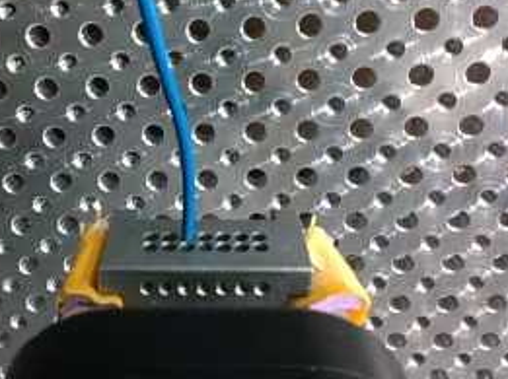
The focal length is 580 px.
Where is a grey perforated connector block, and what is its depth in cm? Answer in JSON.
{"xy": [242, 267], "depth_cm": 12.0}
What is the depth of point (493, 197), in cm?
23.3
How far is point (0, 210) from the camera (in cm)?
25.1
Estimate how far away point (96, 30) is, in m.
0.222
